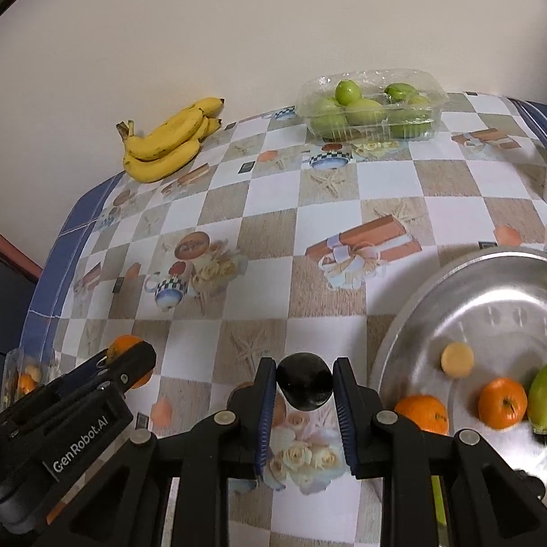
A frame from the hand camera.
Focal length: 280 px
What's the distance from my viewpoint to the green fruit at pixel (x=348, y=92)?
30.9 cm
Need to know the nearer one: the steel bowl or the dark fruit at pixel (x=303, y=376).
the dark fruit
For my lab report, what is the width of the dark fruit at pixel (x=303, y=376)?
2.3 cm
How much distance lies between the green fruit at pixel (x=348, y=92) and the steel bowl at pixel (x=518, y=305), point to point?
34.3 cm
